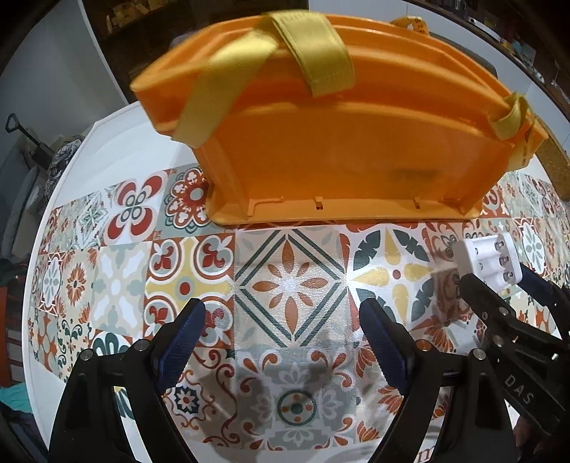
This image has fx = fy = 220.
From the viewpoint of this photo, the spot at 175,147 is 0.256m away.
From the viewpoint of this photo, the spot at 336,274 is 0.172m away.
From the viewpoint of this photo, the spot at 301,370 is 0.144m away.
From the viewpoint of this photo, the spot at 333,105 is 0.085m away.
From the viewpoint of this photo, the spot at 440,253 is 0.170m away.
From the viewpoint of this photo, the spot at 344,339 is 0.151m away.
